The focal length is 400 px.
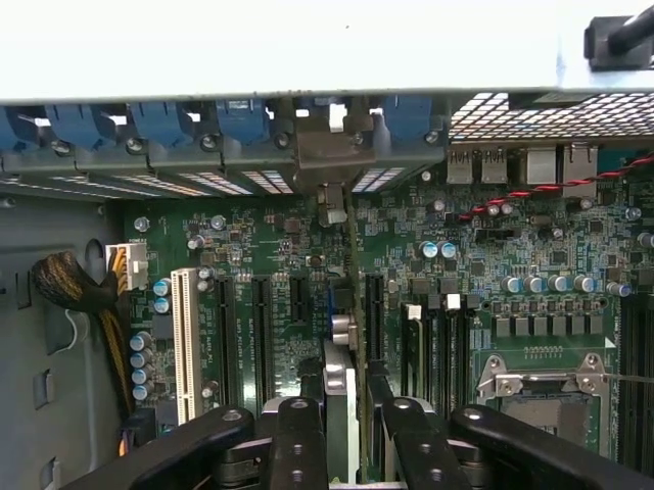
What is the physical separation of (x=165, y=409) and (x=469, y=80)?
223 millimetres

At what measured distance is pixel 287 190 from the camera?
192mm

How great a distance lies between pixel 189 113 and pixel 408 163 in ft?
0.205

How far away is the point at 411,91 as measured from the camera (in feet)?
0.233

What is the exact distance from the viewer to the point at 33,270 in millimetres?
156

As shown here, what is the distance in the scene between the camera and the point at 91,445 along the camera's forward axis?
195mm

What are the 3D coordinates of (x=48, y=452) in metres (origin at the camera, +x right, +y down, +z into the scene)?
(-0.116, 0.085, 0.167)

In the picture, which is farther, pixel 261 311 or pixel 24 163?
pixel 261 311

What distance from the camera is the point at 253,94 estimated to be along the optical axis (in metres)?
0.070

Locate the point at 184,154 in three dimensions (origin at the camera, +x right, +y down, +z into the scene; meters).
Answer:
(-0.039, -0.026, 0.110)

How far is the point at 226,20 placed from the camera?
0.221 ft

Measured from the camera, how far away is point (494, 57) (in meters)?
0.069

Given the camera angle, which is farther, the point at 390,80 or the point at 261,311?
the point at 261,311

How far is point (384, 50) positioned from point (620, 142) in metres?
0.178

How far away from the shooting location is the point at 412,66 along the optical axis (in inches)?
2.73

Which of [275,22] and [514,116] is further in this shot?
[514,116]

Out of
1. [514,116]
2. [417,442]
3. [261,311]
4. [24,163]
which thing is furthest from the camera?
[261,311]

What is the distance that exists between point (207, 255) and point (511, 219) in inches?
6.58

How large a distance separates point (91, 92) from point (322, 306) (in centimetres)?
16.8

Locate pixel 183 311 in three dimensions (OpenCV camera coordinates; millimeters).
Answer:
(-74, 32, 209)

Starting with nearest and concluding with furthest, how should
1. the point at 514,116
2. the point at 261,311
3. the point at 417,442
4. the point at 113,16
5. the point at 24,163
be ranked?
the point at 113,16 → the point at 417,442 → the point at 24,163 → the point at 514,116 → the point at 261,311

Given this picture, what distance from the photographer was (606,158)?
21.0 centimetres
